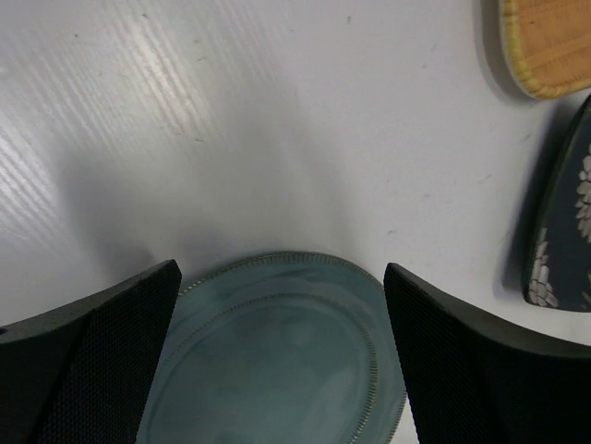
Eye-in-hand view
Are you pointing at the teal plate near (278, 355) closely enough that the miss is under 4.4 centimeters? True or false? false
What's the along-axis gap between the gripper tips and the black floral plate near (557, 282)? about 10.1 centimeters
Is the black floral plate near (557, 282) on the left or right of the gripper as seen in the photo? right
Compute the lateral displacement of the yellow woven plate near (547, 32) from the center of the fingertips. right: 19.5 centimeters
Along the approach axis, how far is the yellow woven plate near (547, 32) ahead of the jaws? about 20.6 centimeters
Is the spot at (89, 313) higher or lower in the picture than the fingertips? lower
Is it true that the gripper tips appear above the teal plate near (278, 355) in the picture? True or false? true
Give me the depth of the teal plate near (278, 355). about 23.5 centimeters
